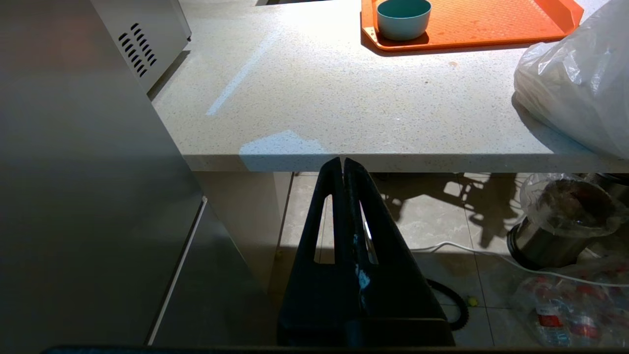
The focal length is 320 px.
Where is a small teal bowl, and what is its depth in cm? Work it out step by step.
Pixel: (407, 23)
Edge pixels: (378, 20), (428, 20)
Span in the image = 428 − 378 = 50 px
Physical span ≈ 9.8 cm
Distance = focal length × physical span ÷ span in the image = 320 × 9.8 ÷ 50 = 62.7 cm
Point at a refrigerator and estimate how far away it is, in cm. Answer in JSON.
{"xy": [125, 274], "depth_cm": 31.5}
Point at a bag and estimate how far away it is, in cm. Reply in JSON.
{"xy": [571, 84], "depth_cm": 39.2}
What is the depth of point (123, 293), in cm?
31.1
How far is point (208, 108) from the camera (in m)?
0.575
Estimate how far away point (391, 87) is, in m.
0.559
